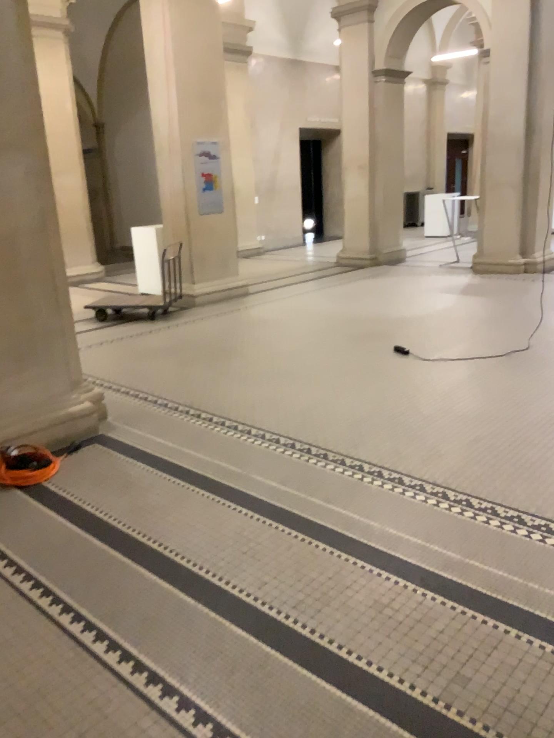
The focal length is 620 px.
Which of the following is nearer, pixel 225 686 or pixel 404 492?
pixel 225 686

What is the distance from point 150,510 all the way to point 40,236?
183cm

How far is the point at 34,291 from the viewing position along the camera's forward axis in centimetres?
377

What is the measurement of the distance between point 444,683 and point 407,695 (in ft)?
0.42

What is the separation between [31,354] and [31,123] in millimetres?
1355

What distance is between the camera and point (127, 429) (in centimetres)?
411

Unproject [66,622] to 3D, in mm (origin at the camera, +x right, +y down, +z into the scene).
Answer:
(-776, 971, 2297)

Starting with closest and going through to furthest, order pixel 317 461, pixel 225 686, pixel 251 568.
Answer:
pixel 225 686 < pixel 251 568 < pixel 317 461

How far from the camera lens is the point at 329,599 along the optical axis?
2338 mm

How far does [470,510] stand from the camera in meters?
2.91

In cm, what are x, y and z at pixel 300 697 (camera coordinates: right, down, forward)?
(7, 103, 190)

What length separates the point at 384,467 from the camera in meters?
3.40

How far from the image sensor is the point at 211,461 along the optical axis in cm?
359

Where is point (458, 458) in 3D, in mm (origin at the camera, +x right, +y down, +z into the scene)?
(1019, 543, 3451)

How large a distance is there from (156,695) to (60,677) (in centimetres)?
34

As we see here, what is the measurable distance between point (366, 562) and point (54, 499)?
168cm

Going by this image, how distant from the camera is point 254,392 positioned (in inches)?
183

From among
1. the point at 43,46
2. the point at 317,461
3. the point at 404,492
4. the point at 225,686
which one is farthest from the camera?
the point at 43,46

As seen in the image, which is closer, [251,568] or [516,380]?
[251,568]

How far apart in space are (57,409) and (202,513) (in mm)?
1418

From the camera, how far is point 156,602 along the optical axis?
7.79 feet

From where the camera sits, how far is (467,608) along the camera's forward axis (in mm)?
2260

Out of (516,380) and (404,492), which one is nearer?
(404,492)
